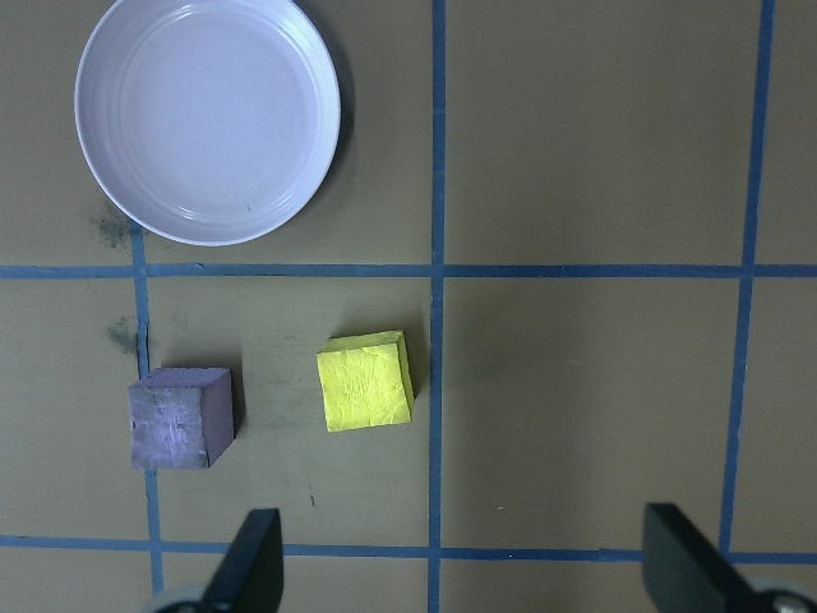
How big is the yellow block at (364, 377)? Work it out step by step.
Actual size ≈ 6.6 cm
Edge pixels: (359, 336), (371, 425)
Size in pixels = √((371 - 359)² + (425 - 336)²) = 90 px
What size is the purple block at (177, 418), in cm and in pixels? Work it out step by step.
Actual size ≈ 7.3 cm
Edge pixels: (132, 419), (232, 417)
Size in pixels = √((232 - 132)² + (419 - 417)²) = 100 px
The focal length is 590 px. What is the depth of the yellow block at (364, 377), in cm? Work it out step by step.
Distance = focal length · actual size / size in pixels = 590 · 6.6 / 90 = 43.3 cm
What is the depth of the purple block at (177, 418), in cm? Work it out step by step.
Distance = focal length · actual size / size in pixels = 590 · 7.3 / 100 = 43.1 cm
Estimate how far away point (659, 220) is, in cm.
45.5
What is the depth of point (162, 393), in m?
0.43
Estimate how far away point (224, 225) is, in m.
0.46
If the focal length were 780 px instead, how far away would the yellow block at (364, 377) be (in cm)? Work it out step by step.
Distance = focal length · actual size / size in pixels = 780 · 6.6 / 90 = 57.2 cm
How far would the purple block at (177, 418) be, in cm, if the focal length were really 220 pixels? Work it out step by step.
Distance = focal length · actual size / size in pixels = 220 · 7.3 / 100 = 16.1 cm
